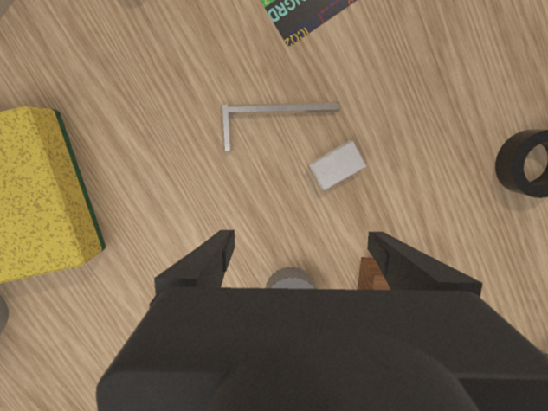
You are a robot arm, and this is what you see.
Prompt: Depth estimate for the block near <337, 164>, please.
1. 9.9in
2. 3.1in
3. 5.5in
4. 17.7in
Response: 1

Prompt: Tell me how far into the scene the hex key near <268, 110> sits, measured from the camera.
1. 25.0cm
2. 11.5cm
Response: 1

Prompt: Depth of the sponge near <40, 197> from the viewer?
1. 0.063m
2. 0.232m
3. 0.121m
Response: 2

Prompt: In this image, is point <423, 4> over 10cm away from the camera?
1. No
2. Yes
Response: 2

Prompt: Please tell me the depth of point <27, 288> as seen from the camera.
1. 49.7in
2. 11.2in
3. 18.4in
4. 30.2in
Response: 2

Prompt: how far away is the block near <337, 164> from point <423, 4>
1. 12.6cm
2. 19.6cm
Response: 1

